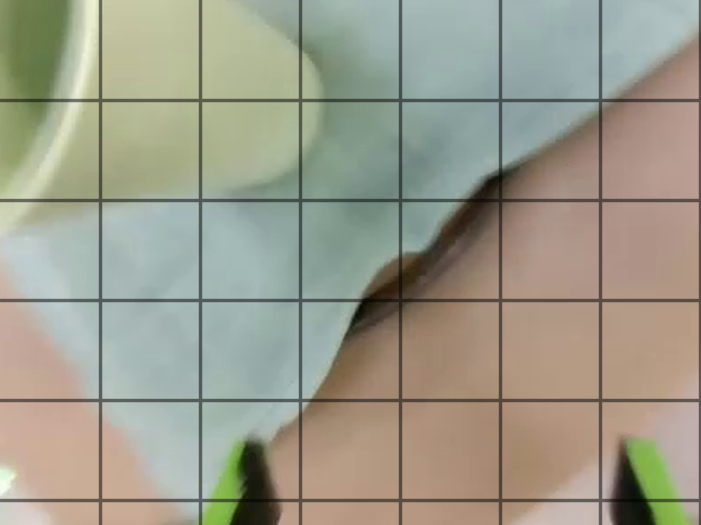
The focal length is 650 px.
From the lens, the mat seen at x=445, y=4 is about 0.241 m away.
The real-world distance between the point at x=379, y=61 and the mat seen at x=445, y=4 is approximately 0.035 m.
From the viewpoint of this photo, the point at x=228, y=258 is 0.285 m away.
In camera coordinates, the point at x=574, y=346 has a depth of 0.251 m.
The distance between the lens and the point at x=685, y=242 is 0.231 m.
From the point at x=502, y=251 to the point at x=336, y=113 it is 0.088 m.
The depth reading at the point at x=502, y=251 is 0.255 m.
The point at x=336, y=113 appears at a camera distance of 0.262 m.
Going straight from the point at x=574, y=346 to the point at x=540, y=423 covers 0.037 m.
